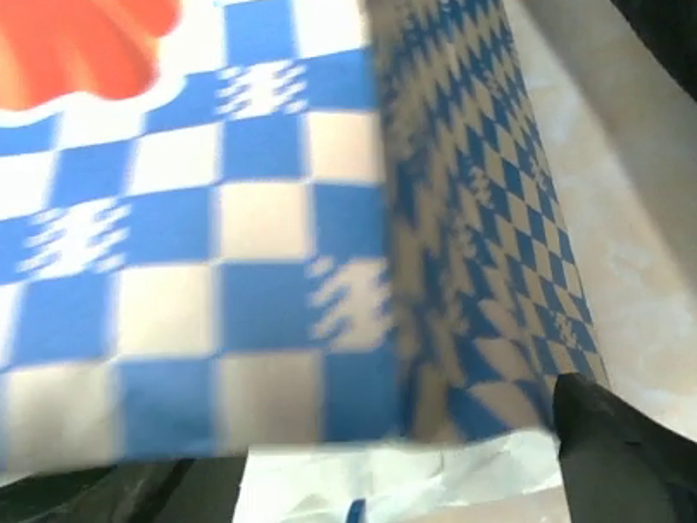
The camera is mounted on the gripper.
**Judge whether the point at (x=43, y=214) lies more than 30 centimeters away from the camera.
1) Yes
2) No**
2

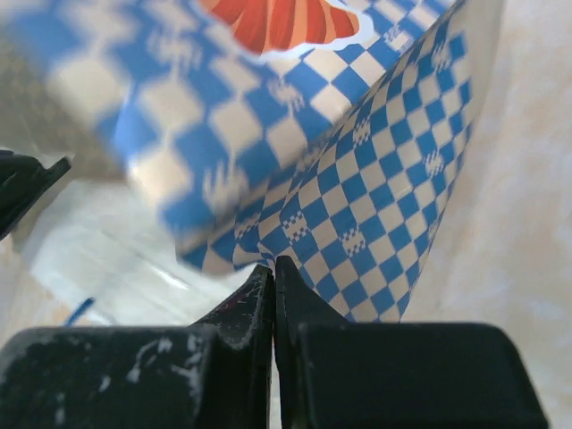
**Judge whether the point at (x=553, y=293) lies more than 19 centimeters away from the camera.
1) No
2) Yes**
2

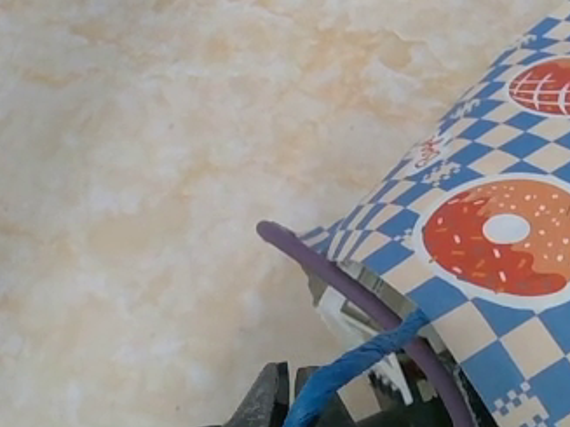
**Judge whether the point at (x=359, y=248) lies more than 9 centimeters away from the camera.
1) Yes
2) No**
1

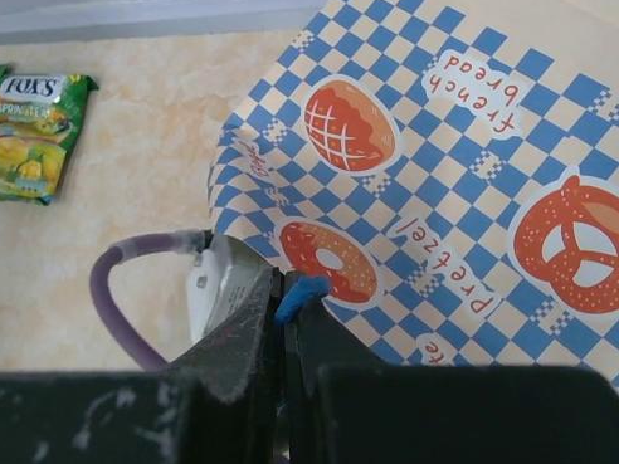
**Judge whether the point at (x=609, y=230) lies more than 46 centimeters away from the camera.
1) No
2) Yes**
1

